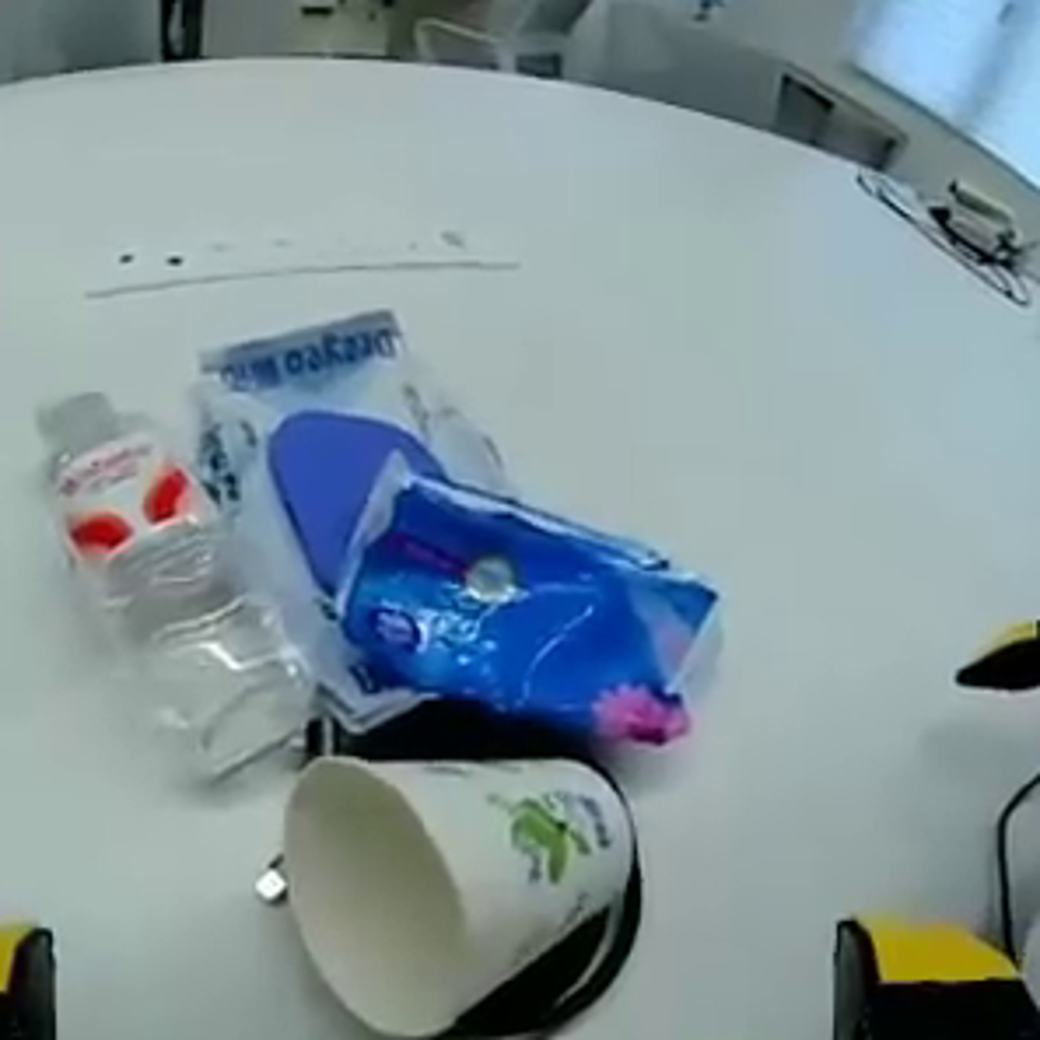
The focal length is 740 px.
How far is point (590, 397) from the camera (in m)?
0.404
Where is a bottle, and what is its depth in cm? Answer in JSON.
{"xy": [208, 653], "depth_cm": 22.2}
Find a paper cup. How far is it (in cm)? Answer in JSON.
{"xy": [442, 877], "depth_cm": 15.1}
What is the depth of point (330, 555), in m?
0.288
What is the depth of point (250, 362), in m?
0.336
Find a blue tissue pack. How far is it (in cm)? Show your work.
Location: (488, 600)
Edge pixels: (352, 556), (683, 671)
Size in the image = sqrt((683 - 352)^2 + (671 - 556)^2) = 350 px
Physical size ≈ 12.8 cm
Depth = focal length * physical size / size in the image = 740 * 12.8 / 350 = 27.1 cm
